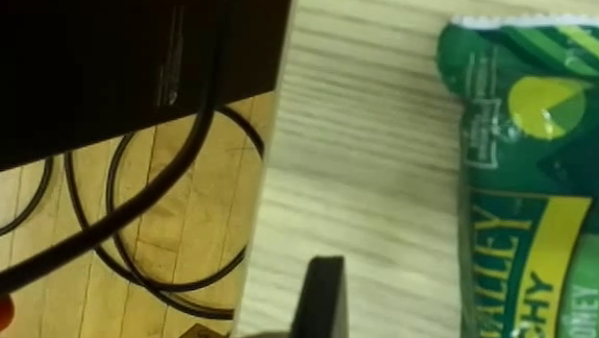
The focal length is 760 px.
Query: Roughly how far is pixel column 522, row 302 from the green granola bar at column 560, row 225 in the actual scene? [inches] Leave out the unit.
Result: 0.7
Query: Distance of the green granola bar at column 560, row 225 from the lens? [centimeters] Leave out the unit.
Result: 13.9
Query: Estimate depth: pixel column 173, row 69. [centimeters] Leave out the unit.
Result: 46.4
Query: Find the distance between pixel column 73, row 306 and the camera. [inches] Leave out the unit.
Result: 44.5
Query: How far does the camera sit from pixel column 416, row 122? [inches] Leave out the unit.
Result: 6.6
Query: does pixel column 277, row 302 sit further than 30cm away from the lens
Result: No
